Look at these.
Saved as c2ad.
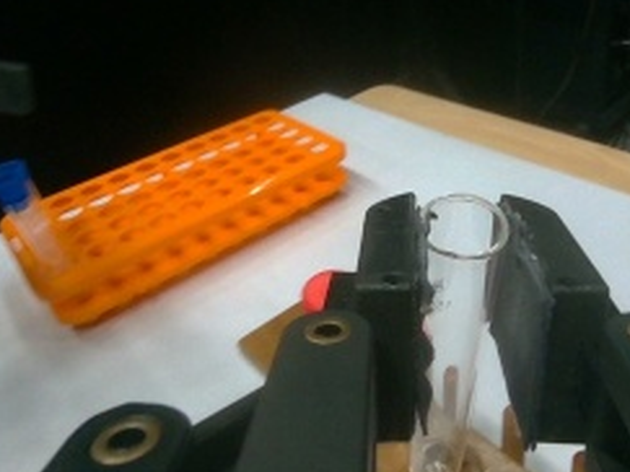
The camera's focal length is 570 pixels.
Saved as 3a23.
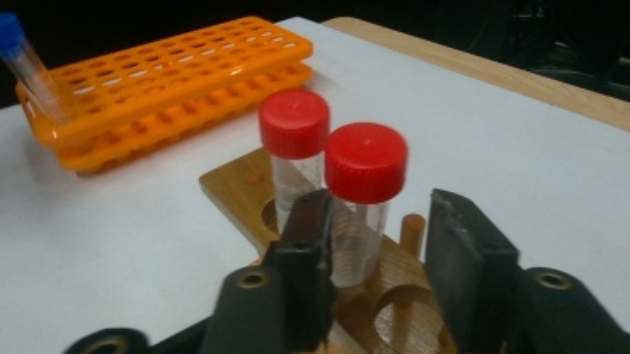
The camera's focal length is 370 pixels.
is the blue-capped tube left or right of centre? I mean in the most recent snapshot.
left
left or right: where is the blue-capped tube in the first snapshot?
left
